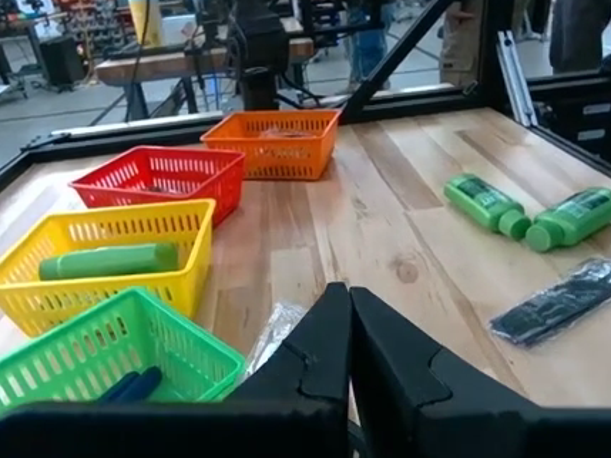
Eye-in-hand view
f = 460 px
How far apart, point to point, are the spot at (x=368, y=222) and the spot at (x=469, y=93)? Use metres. 0.467m
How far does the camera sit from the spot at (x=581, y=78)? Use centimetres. 85.0cm
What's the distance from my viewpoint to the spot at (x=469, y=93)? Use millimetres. 849mm
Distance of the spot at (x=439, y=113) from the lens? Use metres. 0.859m
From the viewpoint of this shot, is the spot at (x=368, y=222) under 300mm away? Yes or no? no
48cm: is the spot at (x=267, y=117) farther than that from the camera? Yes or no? yes
